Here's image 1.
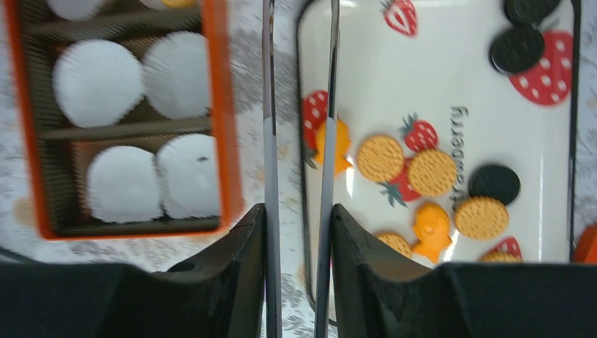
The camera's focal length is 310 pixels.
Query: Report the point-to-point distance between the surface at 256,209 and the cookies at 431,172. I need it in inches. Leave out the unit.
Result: 9.2
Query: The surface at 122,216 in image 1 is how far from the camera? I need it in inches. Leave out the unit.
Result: 13.2
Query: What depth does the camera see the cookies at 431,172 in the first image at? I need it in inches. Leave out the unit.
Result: 12.1
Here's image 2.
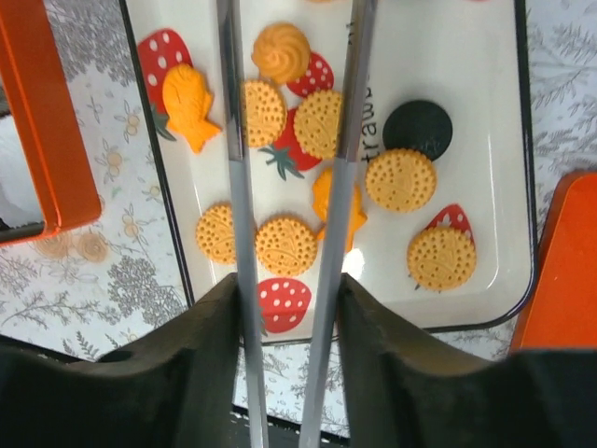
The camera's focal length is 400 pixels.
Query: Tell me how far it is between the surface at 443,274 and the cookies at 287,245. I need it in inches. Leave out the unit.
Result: 4.6
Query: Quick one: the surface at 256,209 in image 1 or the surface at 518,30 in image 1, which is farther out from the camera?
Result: surface at 518,30 in image 1
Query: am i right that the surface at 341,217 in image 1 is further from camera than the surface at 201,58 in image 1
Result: No
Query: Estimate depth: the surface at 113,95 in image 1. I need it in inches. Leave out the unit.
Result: 13.1
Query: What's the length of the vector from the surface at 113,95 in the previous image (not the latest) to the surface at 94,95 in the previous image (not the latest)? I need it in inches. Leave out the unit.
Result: 0.9
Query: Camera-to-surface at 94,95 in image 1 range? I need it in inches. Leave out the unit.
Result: 13.3
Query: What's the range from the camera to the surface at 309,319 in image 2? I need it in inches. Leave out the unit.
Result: 12.9
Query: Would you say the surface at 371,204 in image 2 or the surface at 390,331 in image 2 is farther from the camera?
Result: surface at 371,204 in image 2
